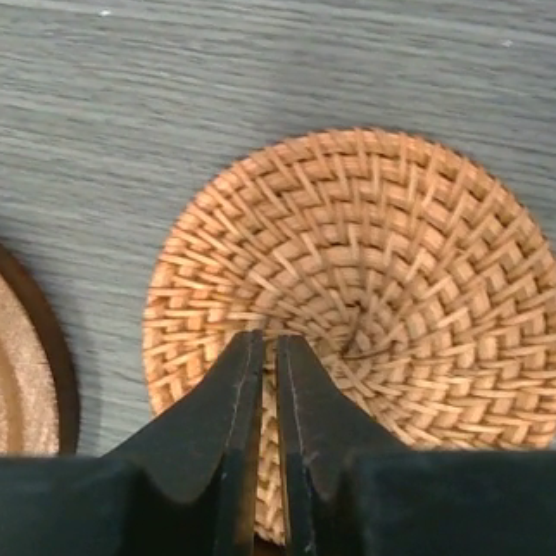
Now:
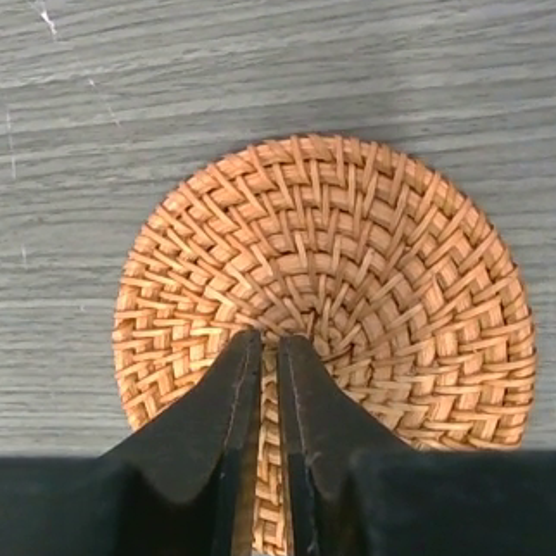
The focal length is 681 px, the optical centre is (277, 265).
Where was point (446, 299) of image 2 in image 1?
moved
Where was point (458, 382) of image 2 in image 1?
moved
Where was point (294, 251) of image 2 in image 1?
moved
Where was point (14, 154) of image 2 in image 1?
out of view
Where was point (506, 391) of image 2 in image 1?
moved
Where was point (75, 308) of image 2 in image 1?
out of view
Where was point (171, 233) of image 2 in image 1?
moved
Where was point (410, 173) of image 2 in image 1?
moved
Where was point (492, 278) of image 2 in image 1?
moved
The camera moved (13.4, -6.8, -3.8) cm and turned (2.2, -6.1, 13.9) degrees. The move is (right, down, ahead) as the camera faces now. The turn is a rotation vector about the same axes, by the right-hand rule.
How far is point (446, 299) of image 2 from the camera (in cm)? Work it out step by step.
In image 1: it moved, so can't triangulate
Depth ≈ 14.4 cm
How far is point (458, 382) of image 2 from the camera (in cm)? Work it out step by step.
In image 1: it moved, so can't triangulate
Depth ≈ 14.5 cm
